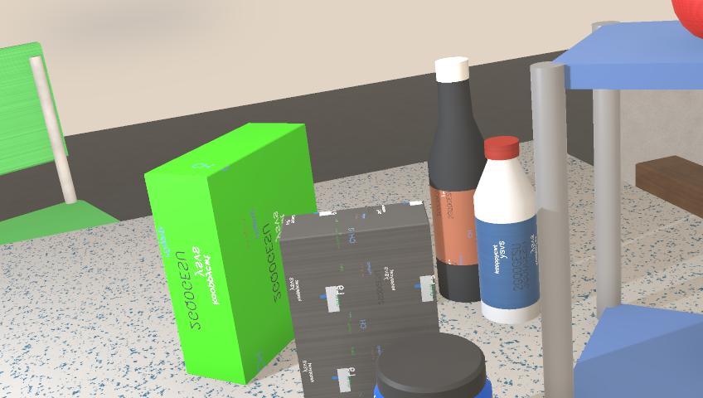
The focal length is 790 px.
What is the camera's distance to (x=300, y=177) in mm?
737

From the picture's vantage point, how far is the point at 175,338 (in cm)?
77.2

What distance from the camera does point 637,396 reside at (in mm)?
572

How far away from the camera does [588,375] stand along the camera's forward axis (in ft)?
1.984

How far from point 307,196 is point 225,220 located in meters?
0.128

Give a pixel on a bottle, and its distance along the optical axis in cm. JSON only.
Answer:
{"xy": [455, 182], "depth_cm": 73.0}

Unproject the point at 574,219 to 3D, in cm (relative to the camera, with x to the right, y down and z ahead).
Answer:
(26.2, 2.4, 93.3)

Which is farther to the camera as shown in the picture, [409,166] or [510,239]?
[409,166]

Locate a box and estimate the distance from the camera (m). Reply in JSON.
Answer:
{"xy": [231, 245], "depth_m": 0.648}

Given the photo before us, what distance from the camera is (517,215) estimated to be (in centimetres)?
68.7

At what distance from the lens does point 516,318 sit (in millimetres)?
719

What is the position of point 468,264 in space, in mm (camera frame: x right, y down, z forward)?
(112, 63, 756)

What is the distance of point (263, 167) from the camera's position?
0.682 metres

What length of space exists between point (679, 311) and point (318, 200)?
0.544 meters

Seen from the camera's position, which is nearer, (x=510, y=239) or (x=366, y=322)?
(x=366, y=322)

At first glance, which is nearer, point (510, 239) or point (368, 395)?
point (368, 395)

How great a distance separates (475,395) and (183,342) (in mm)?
346

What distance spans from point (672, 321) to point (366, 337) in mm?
314

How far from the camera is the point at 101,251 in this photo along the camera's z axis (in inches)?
40.02
